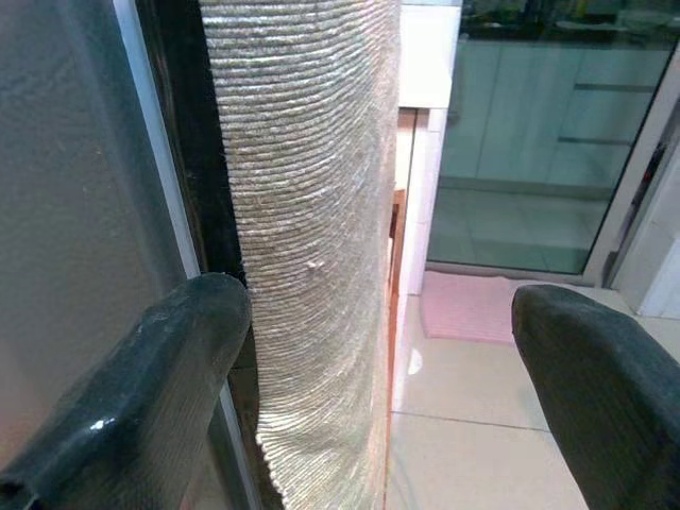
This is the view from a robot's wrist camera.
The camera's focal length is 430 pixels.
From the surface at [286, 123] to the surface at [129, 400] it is 59 millimeters.
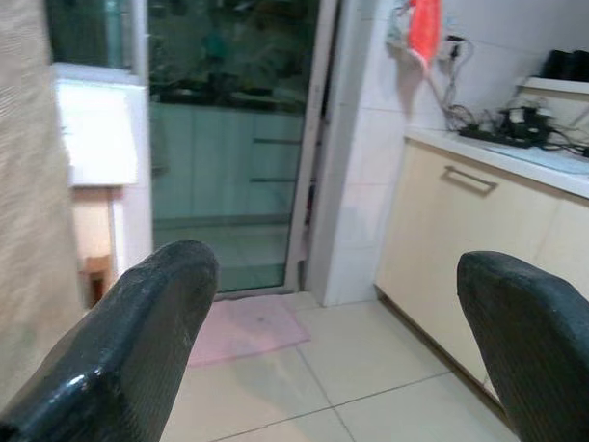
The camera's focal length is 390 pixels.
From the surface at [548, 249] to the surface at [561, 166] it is 223 millimeters.
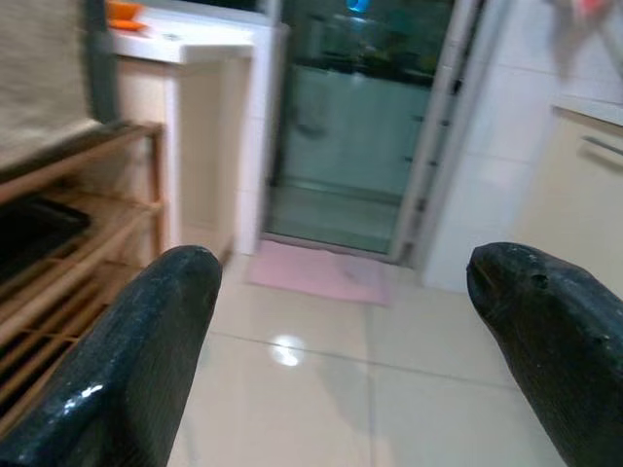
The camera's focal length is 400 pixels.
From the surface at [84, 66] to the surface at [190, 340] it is 612 millimeters.
